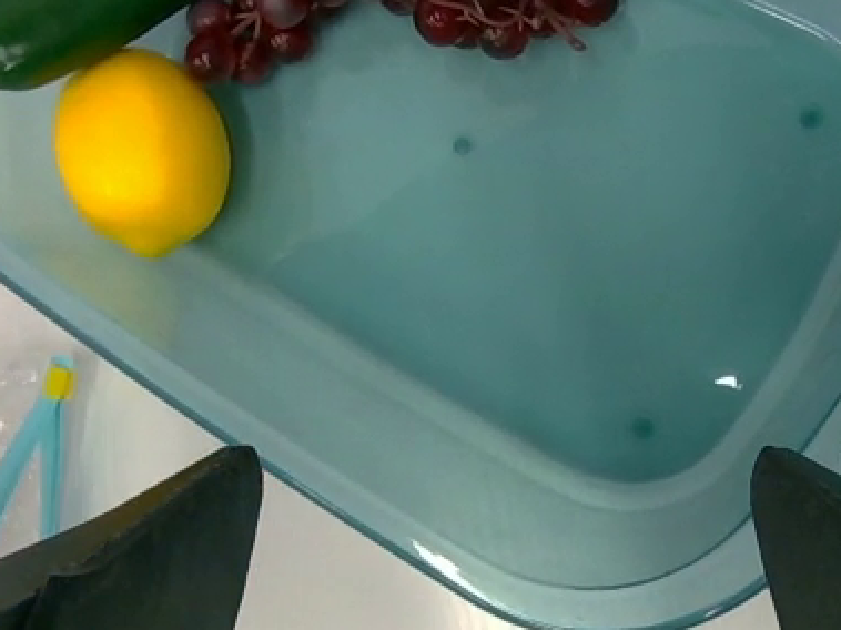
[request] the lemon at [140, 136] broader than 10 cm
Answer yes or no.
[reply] No
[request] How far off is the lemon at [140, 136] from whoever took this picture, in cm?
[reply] 33.6 cm
